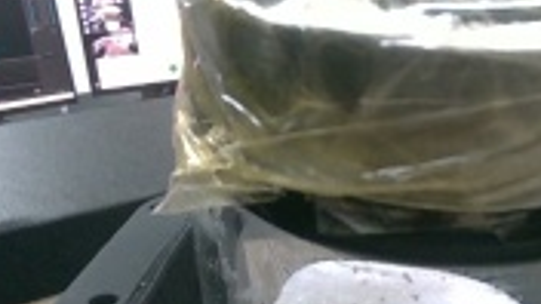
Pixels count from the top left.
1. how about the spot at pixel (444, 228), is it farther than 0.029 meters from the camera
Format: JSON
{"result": true}
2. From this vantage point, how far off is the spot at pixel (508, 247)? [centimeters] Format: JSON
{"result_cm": 6.0}
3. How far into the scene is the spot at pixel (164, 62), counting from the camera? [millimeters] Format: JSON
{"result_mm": 2317}
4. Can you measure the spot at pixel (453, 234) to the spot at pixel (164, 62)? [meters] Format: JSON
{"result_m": 2.306}
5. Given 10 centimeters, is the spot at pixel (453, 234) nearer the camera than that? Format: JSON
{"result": true}
